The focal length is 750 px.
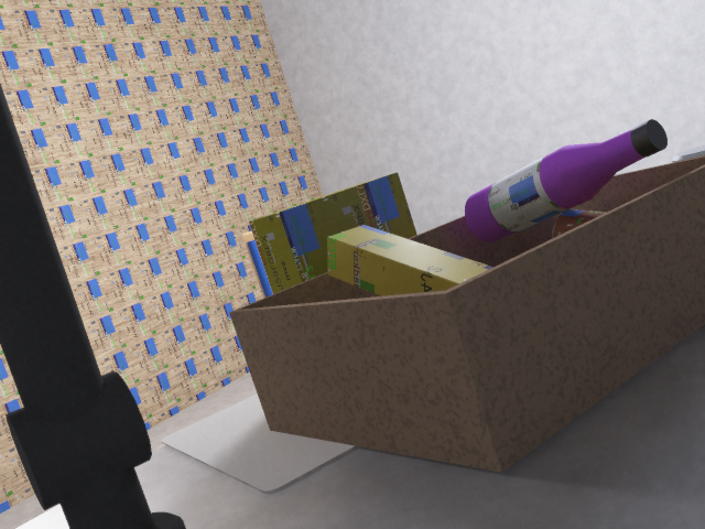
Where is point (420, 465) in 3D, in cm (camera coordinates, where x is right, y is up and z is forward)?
(4.8, -14.2, 53.1)

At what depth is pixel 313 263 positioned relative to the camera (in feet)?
2.667

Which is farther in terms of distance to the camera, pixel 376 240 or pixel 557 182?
pixel 557 182

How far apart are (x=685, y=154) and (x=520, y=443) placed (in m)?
0.441

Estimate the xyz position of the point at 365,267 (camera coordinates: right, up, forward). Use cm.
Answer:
(1.1, -0.2, 66.8)

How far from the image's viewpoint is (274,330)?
64.7cm

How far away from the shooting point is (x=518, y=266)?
19.74 inches

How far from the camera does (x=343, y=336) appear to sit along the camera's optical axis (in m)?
0.567

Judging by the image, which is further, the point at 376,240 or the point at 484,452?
the point at 376,240

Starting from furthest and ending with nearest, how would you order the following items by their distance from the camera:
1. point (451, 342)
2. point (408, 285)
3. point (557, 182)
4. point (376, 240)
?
point (557, 182), point (376, 240), point (408, 285), point (451, 342)

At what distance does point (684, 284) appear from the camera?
2.011 ft

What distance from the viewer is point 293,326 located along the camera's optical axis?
0.621 meters

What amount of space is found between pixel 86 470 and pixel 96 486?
1.4cm

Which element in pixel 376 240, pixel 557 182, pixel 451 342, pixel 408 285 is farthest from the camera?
pixel 557 182

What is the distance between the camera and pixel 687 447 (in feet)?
1.428

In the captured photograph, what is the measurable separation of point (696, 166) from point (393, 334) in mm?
394

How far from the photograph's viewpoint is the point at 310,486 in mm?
558

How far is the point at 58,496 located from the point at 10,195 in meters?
0.175

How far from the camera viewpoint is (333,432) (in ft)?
2.054

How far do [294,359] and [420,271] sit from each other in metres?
0.130

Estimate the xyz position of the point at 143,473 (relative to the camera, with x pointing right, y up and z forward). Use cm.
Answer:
(-19.9, -19.9, 72.0)

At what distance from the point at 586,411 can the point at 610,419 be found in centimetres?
2.7
